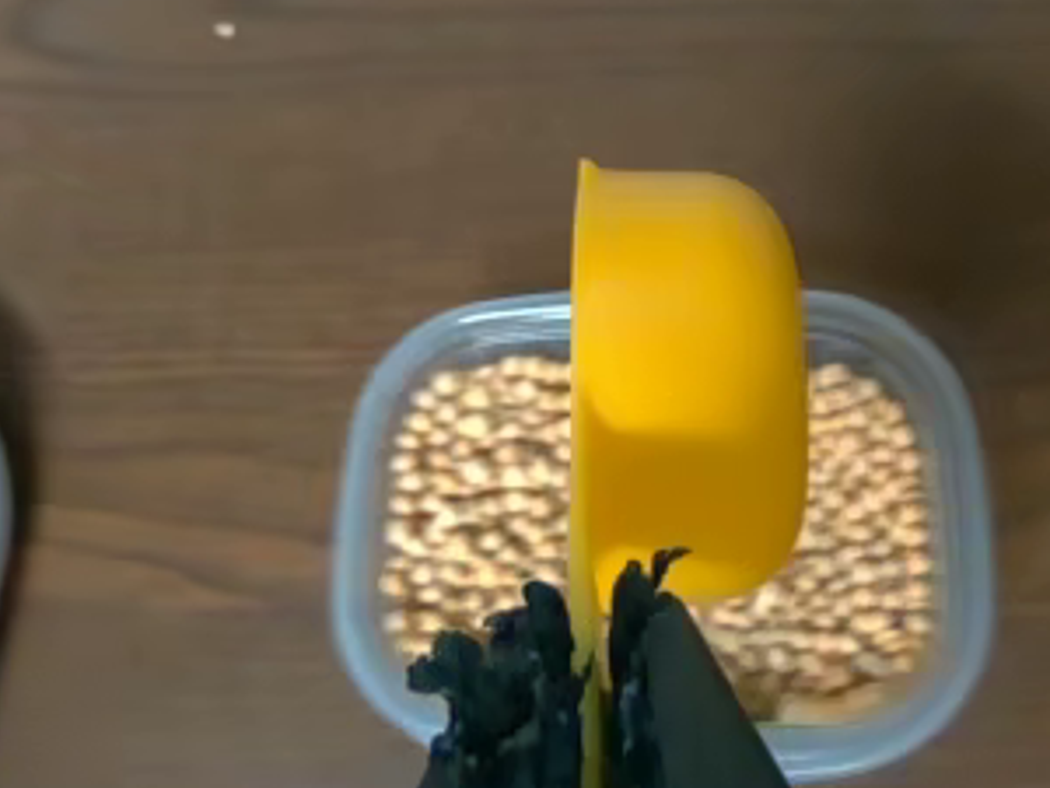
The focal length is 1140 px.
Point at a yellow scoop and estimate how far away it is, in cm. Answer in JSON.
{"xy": [684, 264], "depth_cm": 14.0}
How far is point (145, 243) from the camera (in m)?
0.432
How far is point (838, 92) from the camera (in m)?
0.400
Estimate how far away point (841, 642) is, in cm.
28.2
